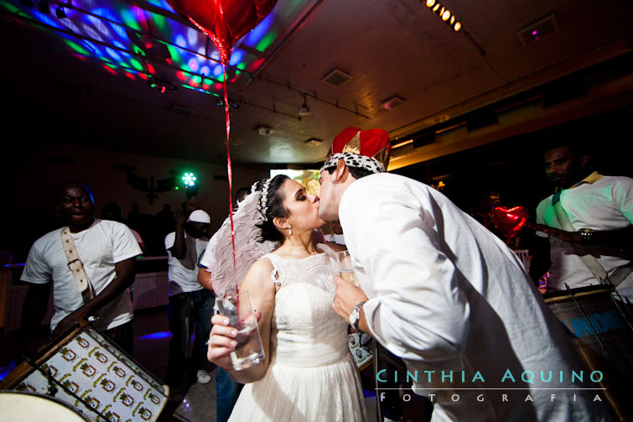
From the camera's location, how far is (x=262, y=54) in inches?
205

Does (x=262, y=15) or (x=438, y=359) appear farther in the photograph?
(x=262, y=15)

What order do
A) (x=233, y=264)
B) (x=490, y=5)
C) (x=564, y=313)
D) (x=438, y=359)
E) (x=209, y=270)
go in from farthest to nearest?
(x=490, y=5) → (x=209, y=270) → (x=233, y=264) → (x=564, y=313) → (x=438, y=359)

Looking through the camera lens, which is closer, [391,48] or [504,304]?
[504,304]

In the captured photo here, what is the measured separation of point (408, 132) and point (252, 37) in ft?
22.0

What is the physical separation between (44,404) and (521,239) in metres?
9.42

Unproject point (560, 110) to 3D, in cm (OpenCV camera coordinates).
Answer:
(637, -263, 688)

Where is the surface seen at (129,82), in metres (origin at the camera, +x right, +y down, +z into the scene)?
(-4.25, -2.92, 5.98)

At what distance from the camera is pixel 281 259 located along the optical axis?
1.71 m

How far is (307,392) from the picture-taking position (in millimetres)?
1432

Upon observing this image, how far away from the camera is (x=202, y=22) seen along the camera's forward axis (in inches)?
87.8

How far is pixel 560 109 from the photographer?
6863mm

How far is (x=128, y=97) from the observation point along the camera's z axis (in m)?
6.60

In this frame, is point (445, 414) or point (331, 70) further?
point (331, 70)

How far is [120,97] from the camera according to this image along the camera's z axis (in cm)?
659

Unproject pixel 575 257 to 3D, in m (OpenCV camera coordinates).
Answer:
(2.62, 0.47, 2.67)

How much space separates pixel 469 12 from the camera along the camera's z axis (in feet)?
14.4

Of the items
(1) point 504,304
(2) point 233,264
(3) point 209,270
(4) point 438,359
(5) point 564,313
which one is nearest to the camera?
(4) point 438,359

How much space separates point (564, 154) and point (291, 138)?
7.93m

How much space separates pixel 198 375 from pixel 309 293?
10.8ft

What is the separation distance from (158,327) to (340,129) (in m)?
7.56

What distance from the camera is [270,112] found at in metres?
7.59

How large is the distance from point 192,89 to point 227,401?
6480mm
